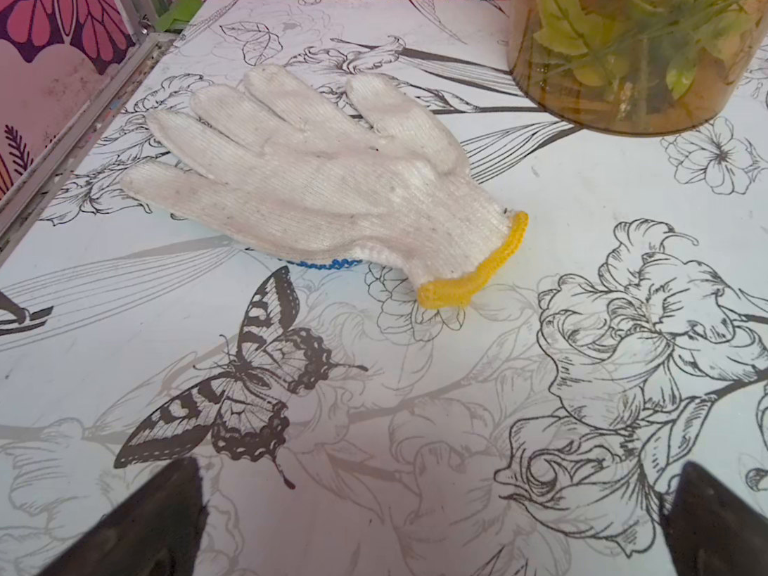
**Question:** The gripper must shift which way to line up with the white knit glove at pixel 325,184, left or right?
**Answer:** left

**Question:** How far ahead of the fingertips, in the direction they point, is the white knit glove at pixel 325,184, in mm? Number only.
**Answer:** 160

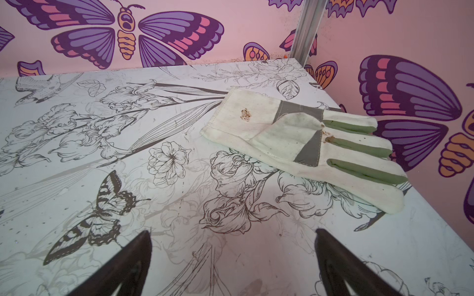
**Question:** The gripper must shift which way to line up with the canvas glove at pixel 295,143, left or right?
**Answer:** right

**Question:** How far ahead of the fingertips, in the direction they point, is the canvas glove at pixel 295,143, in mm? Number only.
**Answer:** 119

